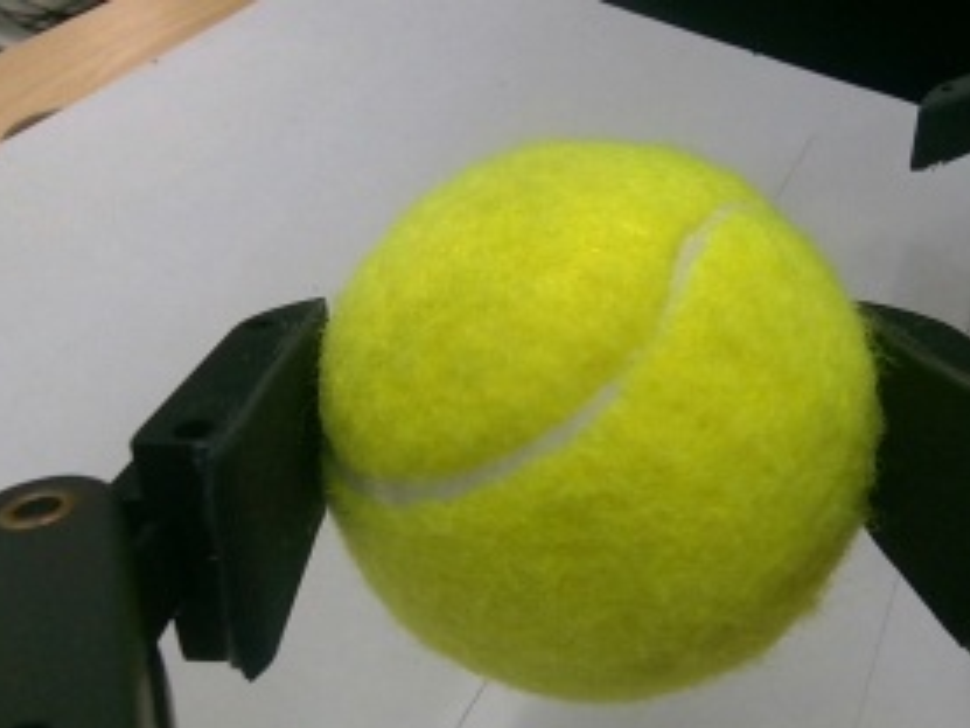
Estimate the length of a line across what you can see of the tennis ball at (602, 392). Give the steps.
Real size: about 5.3 cm
Edge pixels: (602, 145), (602, 698)
Apparent size = 698 - 145 = 553 px
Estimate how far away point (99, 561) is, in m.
0.07
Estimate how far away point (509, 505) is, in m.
0.06
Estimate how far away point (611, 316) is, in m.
0.06
